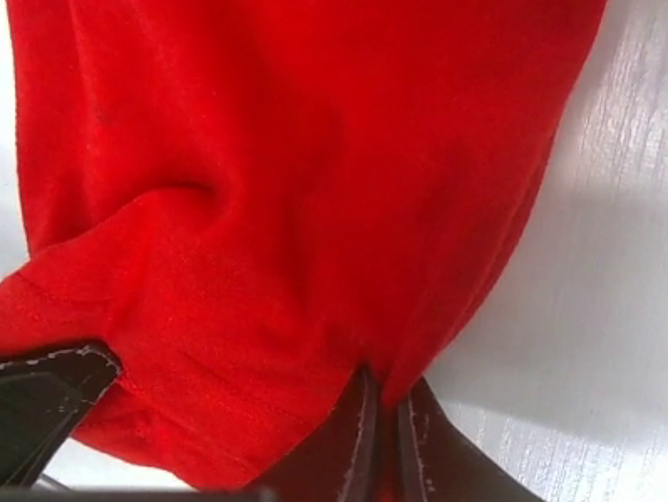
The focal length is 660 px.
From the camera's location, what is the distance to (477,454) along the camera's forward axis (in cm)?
9.1

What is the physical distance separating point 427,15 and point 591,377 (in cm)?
7.6

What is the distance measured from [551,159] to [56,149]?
0.123 meters

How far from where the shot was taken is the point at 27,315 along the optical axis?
0.565 feet

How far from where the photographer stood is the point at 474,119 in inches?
4.51

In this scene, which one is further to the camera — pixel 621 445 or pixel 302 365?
pixel 302 365

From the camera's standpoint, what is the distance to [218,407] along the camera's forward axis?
0.549ft

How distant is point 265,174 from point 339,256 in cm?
2.2

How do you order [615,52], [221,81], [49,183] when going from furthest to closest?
[49,183] → [221,81] → [615,52]

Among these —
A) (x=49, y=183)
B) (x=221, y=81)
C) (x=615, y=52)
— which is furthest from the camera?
(x=49, y=183)

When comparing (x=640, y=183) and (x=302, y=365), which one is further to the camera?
(x=302, y=365)

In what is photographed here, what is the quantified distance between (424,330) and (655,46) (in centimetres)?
6.6

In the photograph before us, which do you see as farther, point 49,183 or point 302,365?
point 49,183

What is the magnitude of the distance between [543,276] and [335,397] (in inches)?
2.13

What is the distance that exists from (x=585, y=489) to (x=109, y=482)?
16.4 cm

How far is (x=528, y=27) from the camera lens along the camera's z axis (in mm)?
107

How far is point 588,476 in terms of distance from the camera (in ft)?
0.432

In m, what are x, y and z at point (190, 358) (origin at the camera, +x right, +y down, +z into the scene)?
(-0.036, 0.027, 0.166)

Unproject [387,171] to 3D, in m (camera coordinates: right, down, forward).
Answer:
(0.010, -0.015, 0.125)

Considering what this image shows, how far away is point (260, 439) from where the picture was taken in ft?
0.536

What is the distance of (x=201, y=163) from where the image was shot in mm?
146

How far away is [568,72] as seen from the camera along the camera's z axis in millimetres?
106

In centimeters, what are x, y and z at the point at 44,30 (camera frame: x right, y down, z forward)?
(-6.7, -5.1, 16.3)
